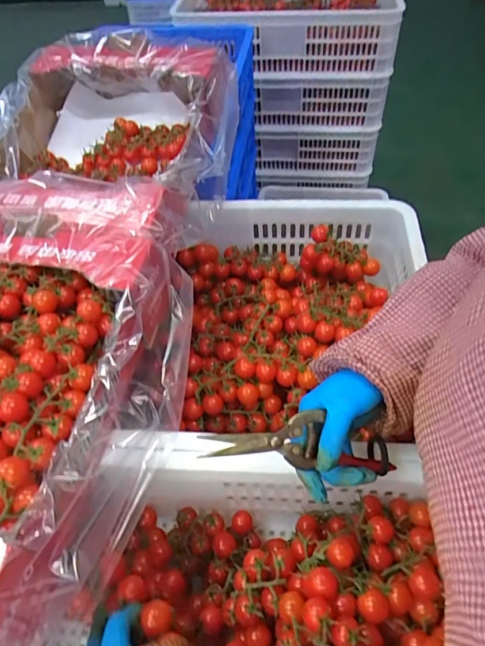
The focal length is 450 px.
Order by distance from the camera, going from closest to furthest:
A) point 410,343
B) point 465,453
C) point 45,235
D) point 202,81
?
1. point 465,453
2. point 410,343
3. point 45,235
4. point 202,81

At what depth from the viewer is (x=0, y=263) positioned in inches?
19.08

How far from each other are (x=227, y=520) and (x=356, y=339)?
28.1 cm

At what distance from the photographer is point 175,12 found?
1222mm

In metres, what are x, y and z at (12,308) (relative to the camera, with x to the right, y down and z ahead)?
(-0.240, -0.015, 0.468)

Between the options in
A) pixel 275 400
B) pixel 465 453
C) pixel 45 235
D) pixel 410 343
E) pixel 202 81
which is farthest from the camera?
pixel 202 81

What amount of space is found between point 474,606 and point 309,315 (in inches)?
16.25

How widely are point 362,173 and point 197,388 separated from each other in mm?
1219

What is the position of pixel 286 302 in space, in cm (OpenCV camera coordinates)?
(6.5, -3.1, 65.2)

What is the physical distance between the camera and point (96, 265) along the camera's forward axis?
46.4 cm

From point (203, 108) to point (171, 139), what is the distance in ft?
0.22

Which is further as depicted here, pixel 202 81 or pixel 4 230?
pixel 202 81

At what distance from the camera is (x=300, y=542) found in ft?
1.47

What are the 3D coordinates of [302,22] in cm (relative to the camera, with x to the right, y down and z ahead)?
(16.0, -80.4, 117.5)

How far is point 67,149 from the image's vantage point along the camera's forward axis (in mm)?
783

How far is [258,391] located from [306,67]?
3.578ft

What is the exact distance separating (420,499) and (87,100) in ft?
2.58

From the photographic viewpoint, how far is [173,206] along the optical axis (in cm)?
54.8

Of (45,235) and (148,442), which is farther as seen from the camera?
(45,235)

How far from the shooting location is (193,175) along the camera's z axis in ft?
2.01

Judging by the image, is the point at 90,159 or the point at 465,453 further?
the point at 90,159

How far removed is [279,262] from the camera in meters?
0.73

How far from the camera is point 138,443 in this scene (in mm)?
452
